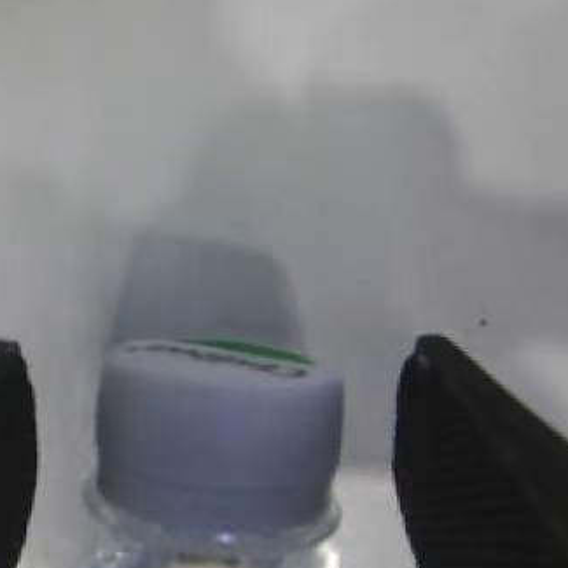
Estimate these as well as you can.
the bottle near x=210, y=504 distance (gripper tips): 25 mm
